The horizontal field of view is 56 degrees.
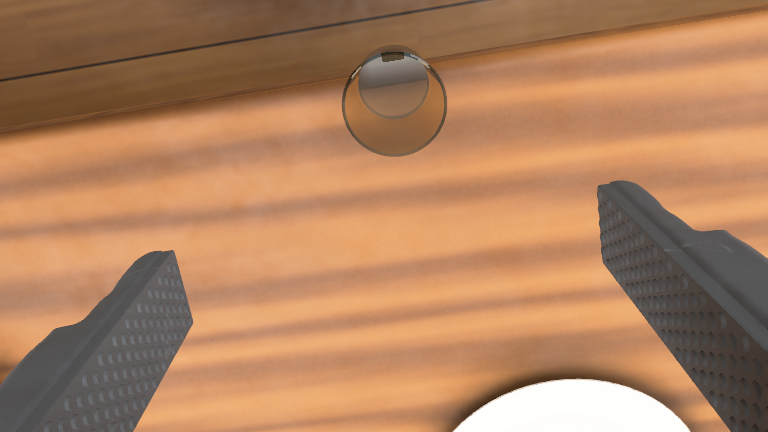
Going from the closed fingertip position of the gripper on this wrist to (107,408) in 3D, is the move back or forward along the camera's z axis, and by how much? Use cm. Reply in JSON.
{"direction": "back", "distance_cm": 5.6}

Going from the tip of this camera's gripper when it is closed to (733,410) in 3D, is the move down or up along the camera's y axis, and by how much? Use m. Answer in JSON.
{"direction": "down", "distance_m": 0.023}

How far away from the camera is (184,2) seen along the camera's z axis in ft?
4.609

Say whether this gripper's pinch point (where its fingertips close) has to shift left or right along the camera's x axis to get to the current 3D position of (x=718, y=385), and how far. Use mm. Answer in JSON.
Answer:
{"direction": "right", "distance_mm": 60}

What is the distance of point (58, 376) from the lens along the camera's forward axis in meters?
0.141

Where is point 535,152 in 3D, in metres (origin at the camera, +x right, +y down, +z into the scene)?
(0.121, -0.051, 0.576)

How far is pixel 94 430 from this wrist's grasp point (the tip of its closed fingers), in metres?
0.093

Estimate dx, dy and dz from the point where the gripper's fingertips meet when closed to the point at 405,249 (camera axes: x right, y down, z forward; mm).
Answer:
(17, 17, 395)

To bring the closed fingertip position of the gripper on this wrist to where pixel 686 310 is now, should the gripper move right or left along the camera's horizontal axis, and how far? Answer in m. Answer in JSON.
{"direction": "right", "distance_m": 0.059}

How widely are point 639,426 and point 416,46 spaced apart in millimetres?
963

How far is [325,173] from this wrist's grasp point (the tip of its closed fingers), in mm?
380

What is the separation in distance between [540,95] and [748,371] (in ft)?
1.516

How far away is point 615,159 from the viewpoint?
57.7 cm

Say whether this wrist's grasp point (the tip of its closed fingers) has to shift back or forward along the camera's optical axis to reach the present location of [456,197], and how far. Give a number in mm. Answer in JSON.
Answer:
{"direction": "forward", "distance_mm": 380}

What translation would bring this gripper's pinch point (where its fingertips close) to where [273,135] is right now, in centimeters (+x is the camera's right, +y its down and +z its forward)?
(-8.9, -7.5, 36.4)

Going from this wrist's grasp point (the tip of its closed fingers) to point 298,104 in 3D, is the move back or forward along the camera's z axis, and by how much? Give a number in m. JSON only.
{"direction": "forward", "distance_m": 0.356}

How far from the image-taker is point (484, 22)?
141.4 cm

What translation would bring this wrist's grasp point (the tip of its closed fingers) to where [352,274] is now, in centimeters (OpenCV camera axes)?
(-2.8, 3.8, 40.3)

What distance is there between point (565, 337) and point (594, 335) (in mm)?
25

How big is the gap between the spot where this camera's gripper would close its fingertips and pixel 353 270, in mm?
404
